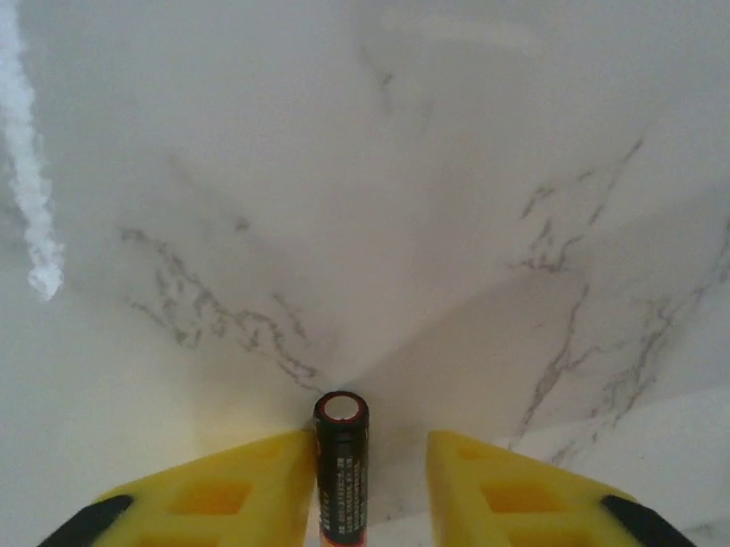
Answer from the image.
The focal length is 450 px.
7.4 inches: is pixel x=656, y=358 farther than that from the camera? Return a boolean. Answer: False
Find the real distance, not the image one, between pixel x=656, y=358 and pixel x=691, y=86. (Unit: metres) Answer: 0.056
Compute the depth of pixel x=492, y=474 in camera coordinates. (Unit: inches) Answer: 2.8
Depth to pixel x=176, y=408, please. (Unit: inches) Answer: 3.2
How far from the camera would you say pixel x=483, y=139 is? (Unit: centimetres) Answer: 7.0
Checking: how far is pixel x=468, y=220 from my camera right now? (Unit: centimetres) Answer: 7.6
